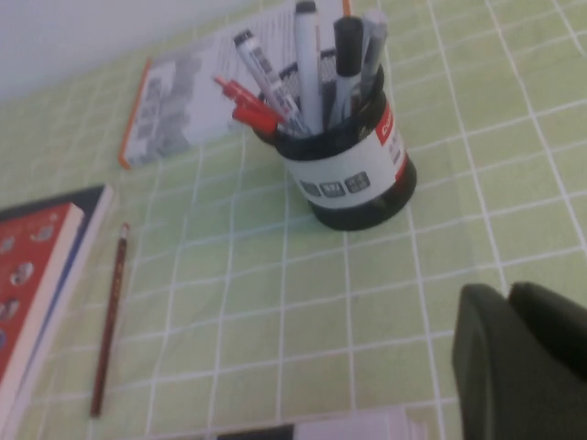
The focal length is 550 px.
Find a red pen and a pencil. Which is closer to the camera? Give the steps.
Red pen: at (260, 121), depth ≈ 33.5 cm
Pencil: at (121, 251), depth ≈ 49.1 cm
Comparison: 33.5 < 49.1
Closer to the camera: red pen
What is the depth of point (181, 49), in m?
0.669
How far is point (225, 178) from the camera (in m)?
0.500
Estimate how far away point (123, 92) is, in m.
0.700
